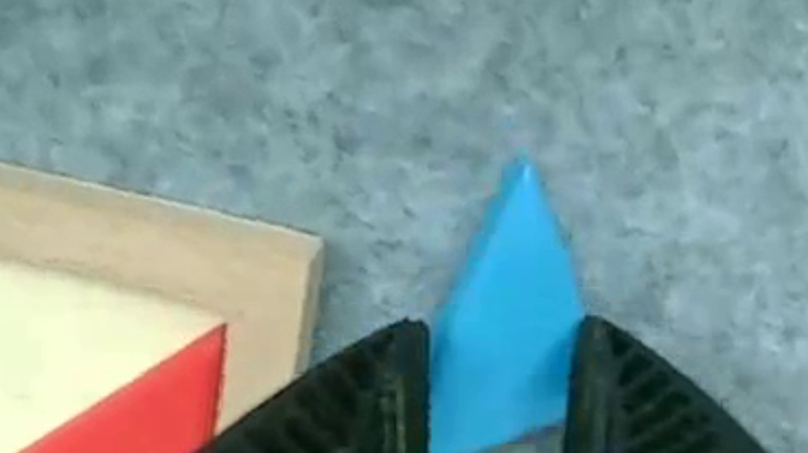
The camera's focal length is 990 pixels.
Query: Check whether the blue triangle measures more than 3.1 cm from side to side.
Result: no
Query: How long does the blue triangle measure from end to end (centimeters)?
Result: approximately 3.7 cm
